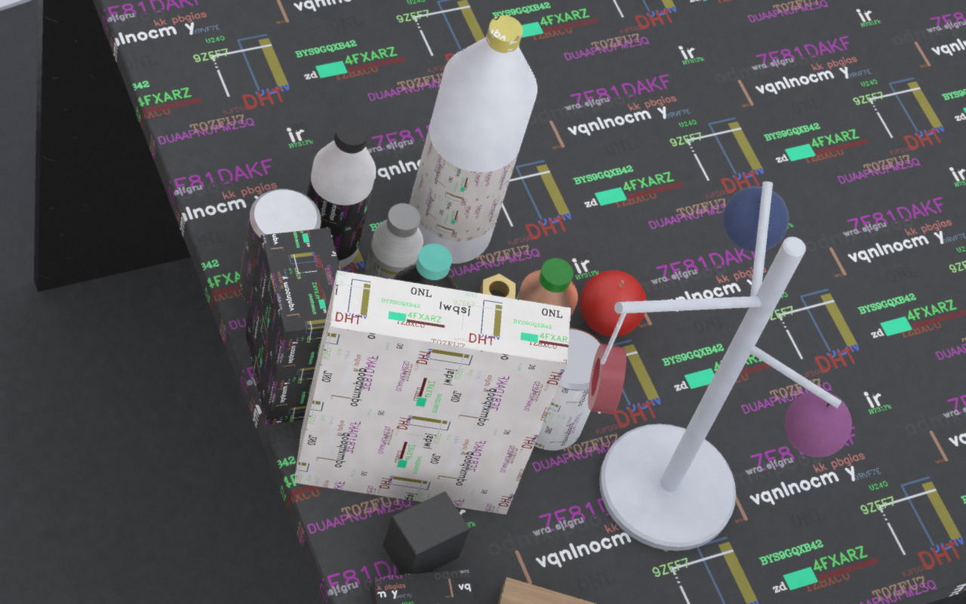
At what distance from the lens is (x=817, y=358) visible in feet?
7.198

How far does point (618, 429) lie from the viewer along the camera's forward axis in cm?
210.7

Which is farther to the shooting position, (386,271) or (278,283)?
(386,271)

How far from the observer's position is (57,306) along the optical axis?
301.4 cm

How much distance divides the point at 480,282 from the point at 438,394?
0.323 meters

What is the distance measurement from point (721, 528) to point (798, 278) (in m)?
0.318

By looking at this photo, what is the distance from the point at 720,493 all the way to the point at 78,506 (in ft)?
3.574

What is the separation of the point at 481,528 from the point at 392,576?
0.373 ft

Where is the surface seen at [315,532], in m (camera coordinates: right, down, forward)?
(-0.151, 0.209, 1.990)

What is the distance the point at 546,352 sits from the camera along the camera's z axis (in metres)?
1.812

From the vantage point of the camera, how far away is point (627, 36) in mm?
2379

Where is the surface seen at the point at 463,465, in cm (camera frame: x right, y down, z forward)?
(-1.8, 14.6, 196.4)

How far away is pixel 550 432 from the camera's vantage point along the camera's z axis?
6.721ft

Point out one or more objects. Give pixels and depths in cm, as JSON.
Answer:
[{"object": "bottle", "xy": [474, 141], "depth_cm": 201.1}]

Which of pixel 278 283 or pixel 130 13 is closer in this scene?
pixel 278 283

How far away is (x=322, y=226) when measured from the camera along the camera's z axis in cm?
208.9

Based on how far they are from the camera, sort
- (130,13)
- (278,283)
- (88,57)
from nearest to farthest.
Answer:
1. (278,283)
2. (130,13)
3. (88,57)

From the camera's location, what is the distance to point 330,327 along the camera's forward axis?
1790mm
